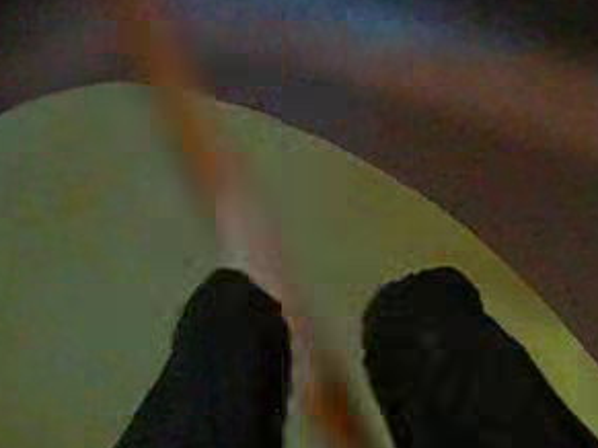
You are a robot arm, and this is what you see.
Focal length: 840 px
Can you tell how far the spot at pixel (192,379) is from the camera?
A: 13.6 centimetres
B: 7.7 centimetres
B

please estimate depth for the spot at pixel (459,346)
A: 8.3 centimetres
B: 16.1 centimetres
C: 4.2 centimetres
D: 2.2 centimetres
A

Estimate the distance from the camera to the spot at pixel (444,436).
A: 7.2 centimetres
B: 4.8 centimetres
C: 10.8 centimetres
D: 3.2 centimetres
A

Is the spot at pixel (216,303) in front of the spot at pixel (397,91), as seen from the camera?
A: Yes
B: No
A

